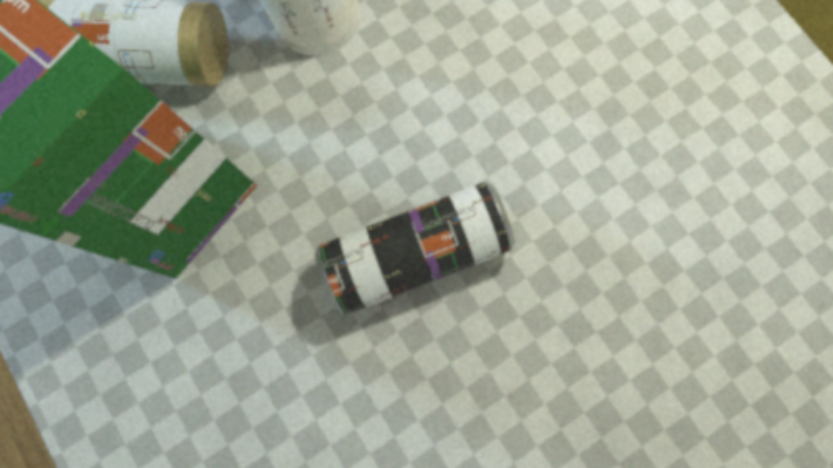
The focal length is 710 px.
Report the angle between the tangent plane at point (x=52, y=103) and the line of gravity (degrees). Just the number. 90
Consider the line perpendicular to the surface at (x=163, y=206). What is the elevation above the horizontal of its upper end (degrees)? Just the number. 0
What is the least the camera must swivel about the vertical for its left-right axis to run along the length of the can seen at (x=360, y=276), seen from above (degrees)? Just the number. 20
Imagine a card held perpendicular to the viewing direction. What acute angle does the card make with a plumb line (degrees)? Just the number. 78
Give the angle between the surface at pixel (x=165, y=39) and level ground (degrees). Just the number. 20
